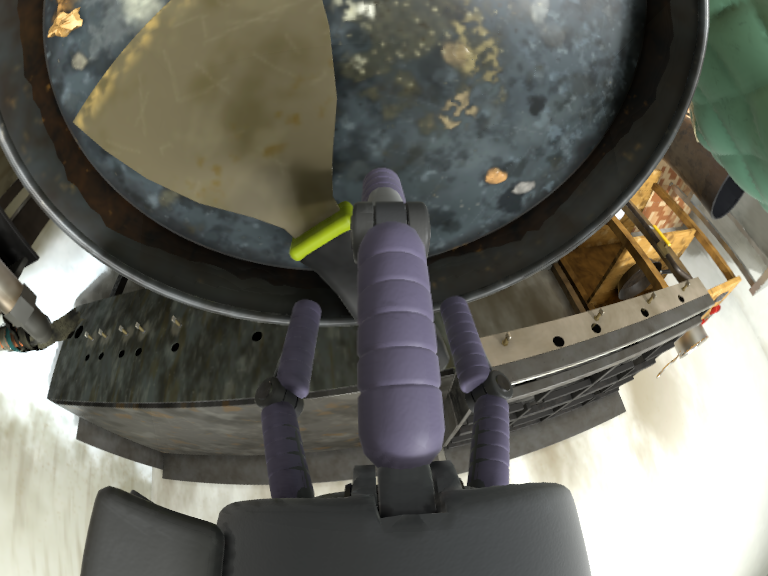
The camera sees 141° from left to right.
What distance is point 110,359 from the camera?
57.8 centimetres

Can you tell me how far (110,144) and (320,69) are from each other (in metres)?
0.094

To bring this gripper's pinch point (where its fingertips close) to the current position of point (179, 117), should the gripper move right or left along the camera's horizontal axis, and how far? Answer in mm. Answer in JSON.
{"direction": "left", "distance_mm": 76}

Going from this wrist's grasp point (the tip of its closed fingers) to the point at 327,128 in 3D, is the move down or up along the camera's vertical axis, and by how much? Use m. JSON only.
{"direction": "up", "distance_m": 0.057}

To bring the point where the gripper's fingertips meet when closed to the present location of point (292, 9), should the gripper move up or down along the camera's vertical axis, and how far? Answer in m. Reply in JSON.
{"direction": "up", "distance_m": 0.093}

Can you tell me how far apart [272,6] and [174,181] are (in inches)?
3.06

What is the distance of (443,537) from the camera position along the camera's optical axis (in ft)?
0.095

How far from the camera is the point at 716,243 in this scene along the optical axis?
1.353m

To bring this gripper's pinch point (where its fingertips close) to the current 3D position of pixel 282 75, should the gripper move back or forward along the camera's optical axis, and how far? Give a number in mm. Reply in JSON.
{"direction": "back", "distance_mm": 44}

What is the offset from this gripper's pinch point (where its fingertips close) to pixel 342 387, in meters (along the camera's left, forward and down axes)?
(0.073, 0.400, 0.178)

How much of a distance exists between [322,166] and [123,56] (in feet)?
0.324

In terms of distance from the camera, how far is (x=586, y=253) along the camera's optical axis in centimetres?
151.5

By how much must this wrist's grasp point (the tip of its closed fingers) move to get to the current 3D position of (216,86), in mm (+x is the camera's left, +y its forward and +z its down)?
(59, -47, -71)

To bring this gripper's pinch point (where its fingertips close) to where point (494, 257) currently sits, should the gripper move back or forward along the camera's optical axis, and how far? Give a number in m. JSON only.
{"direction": "forward", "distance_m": 0.052}

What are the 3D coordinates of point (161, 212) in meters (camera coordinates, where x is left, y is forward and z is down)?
(0.121, 0.135, -0.041)

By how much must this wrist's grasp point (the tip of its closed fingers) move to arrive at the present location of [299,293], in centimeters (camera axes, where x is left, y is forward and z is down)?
(4.9, 5.0, 0.4)

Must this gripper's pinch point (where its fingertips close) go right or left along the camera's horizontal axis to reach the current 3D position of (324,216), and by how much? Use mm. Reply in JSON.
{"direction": "left", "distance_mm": 23}

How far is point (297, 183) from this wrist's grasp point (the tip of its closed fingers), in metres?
0.054

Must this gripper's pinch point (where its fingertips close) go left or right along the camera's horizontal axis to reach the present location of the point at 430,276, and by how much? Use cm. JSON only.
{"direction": "right", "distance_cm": 3.0}

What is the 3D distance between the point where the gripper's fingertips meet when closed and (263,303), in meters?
0.078
